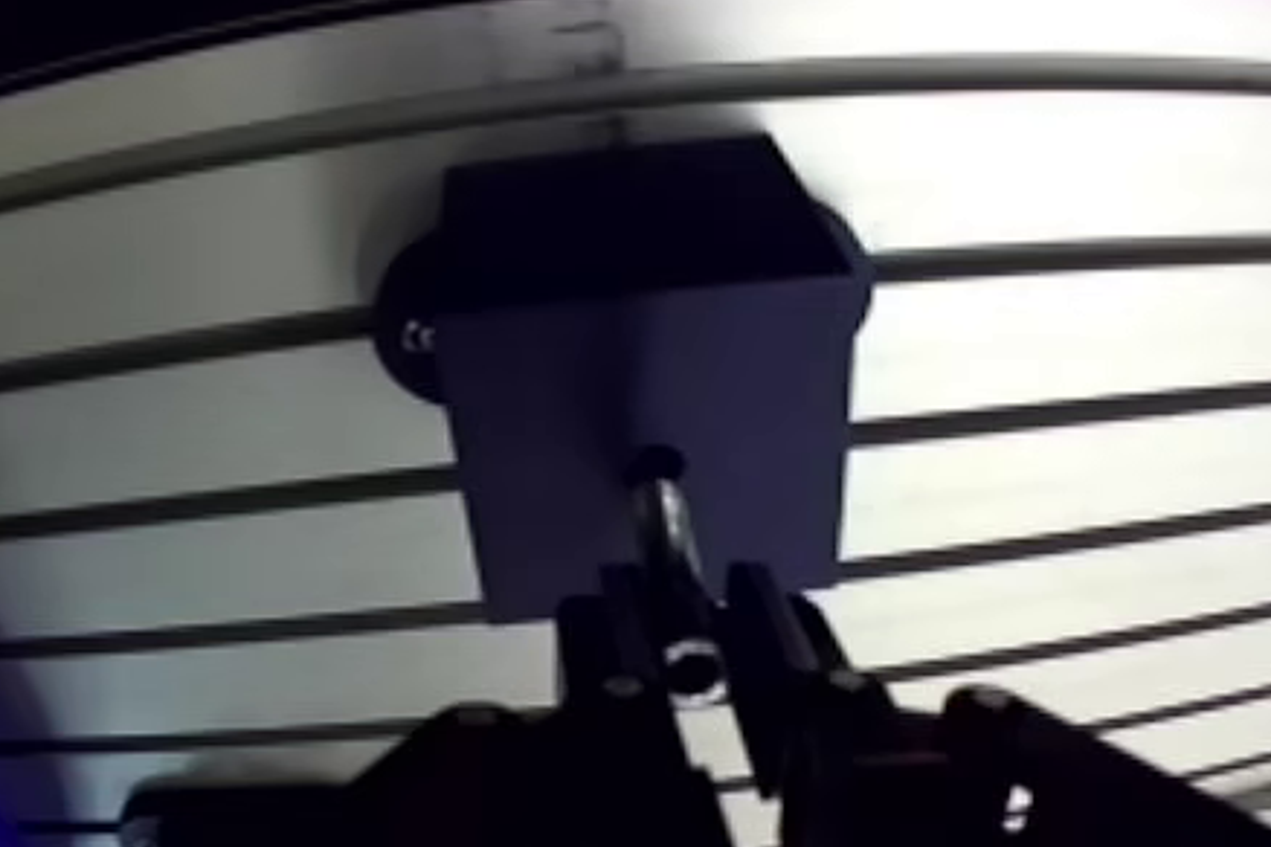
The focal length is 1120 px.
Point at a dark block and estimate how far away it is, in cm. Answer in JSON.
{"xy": [654, 277], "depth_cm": 18.9}
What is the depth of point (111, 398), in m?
0.28
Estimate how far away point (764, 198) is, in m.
0.21
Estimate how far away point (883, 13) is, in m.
0.22
